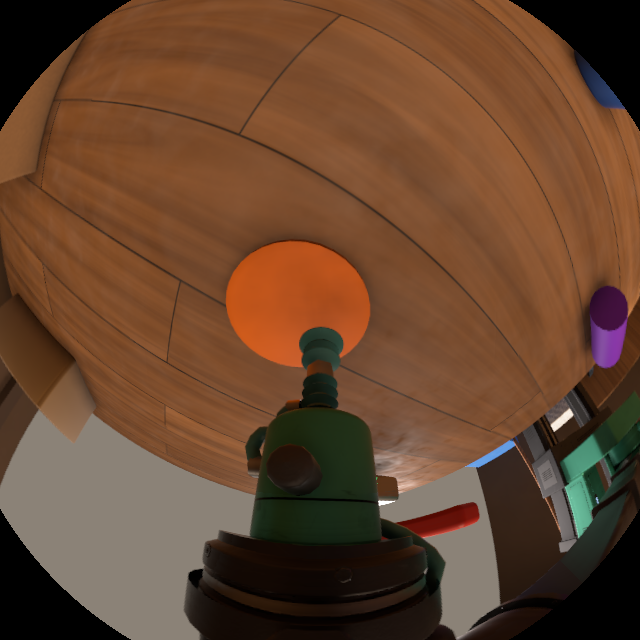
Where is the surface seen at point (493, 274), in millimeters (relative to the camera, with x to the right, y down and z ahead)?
(141, -37, 142)

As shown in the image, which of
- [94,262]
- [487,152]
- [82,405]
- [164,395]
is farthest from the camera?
[82,405]

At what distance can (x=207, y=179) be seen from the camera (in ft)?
0.379

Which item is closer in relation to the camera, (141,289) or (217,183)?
(217,183)

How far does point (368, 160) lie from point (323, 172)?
1.12 inches

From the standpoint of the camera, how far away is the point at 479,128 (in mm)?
83

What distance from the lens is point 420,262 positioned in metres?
0.143

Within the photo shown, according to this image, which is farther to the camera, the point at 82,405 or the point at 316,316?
the point at 82,405

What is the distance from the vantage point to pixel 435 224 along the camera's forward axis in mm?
127

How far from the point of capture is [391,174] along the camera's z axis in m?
0.112

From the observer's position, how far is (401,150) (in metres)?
0.103

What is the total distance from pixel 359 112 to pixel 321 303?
0.131 meters

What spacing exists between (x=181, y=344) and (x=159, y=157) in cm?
17.4

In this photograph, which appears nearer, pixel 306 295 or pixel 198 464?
pixel 306 295

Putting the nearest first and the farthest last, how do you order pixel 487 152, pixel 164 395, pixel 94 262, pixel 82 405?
pixel 487 152 < pixel 94 262 < pixel 164 395 < pixel 82 405

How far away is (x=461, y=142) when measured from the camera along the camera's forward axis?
0.092 metres

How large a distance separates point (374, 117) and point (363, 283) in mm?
111

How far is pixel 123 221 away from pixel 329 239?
17.9 centimetres

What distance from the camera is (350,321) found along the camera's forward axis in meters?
0.164

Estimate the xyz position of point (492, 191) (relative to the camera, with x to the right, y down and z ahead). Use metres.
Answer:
(0.122, -0.091, 0.107)

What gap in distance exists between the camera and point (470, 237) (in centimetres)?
12.8

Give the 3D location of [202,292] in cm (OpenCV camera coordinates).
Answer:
(-9.5, -2.2, 16.4)

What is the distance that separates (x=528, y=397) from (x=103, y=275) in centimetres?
60.7
